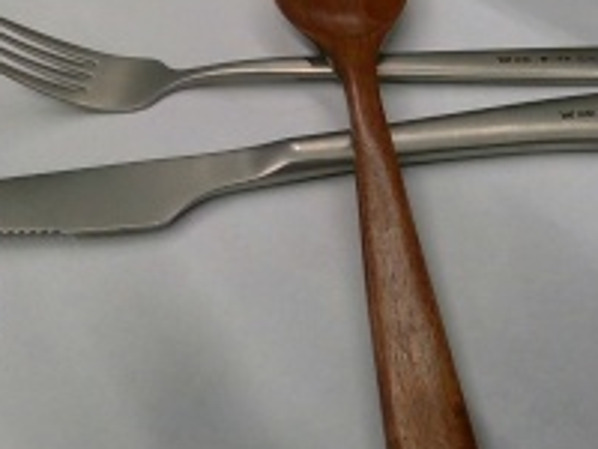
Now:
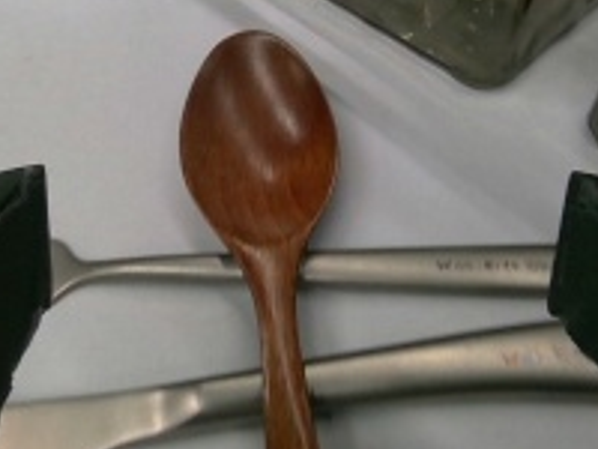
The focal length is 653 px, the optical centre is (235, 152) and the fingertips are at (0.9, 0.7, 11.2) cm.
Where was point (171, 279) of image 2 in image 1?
[259, 81]
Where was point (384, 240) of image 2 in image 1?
[450, 46]
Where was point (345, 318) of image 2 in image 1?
[417, 102]
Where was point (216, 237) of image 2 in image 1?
[301, 44]
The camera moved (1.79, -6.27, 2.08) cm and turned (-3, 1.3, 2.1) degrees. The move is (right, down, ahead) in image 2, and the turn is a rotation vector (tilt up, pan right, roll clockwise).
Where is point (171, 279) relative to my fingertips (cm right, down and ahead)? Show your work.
Match in image 1: (259, 81)
Lens distortion: small
Without the rotation = (259, 81) rotated by (3, -1.3, -2.1) degrees = (241, 46)
Parallax in y = 46 - 279 = -233 px
Pixels from centre = 46 - 152 = -106 px
Depth = (focal length × move down - pixels from centre × move ahead) / parallax = (653 × (-6.27) - (-106) × 2.08) / (-233) = (-4094.31 - (-220.48)) / (-233) = -3873.83 / (-233) = 16.6 cm
Right of the camera = (x - centre x) × depth / focal length = (171 - 235) × 16.6 / 653 = -1.6 cm
Down from the camera = (y - centre y) × depth / focal length = (279 - 152) × 16.6 / 653 = 3.2 cm
Offset = (right, down, depth) - fingertips = (-1.6, 3.2, 16.6) - (0.9, 0.7, 11.2) = (-2.5, 2.5, 5.4) cm
Between the fingers? no
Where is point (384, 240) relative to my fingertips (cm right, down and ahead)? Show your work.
Match in image 1: (450, 46)
Lens distortion: small
Without the rotation = (450, 46) rotated by (3, -1.3, -2.1) degrees = (431, 4)
Parallax in y = 4 - 240 = -236 px
Pixels from centre = 4 - 152 = -148 px
Depth = (focal length × move down - pixels from centre × move ahead) / parallax = (653 × (-6.27) - (-148) × 2.08) / (-236) = (-4094.31 - (-307.84)) / (-236) = -3786.47 / (-236) = 16.0 cm
Right of the camera = (x - centre x) × depth / focal length = (384 - 235) × 16.0 / 653 = 3.7 cm
Down from the camera = (y - centre y) × depth / focal length = (240 - 152) × 16.0 / 653 = 2.2 cm
Offset = (right, down, depth) - fingertips = (3.7, 2.2, 16.0) - (0.9, 0.7, 11.2) = (2.8, 1.5, 4.8) cm
Between the fingers? no
